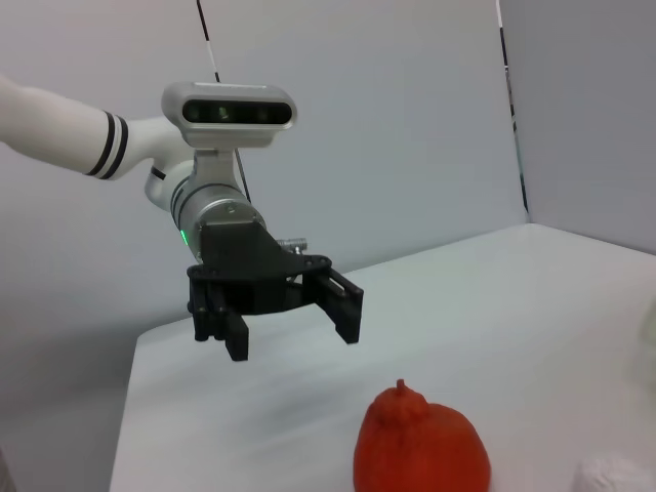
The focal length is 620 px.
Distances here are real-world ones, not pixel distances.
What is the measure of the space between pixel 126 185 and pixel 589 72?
59.3 centimetres

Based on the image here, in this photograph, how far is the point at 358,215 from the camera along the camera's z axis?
2.977 feet

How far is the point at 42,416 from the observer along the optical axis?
85.9 cm

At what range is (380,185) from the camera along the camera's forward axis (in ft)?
2.96

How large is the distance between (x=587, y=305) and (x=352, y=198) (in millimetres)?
382

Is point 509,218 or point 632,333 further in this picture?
point 509,218

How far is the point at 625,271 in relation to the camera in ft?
2.25

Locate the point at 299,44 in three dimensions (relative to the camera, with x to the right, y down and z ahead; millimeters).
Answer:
(-47, -274, 838)

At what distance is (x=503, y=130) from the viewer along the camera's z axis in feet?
3.02

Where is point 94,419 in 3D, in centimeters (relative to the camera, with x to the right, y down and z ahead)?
(-33.6, 24.1, 87.7)

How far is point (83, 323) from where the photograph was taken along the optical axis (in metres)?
0.84

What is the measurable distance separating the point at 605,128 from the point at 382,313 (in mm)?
342

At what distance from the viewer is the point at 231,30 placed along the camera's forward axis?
0.82 m

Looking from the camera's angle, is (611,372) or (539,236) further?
(539,236)

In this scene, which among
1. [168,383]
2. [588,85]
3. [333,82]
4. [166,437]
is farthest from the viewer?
[333,82]

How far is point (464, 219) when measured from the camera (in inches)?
37.02

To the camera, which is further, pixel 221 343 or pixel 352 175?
pixel 352 175

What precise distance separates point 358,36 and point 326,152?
16.1 centimetres

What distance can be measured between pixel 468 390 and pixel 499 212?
493mm

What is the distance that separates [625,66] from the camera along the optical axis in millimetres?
680

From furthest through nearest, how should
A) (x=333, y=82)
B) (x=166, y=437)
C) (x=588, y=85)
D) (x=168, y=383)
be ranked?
(x=333, y=82)
(x=588, y=85)
(x=168, y=383)
(x=166, y=437)

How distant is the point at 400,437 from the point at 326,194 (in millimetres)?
546

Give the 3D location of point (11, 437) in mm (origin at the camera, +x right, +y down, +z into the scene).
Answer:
(-441, 259, 855)
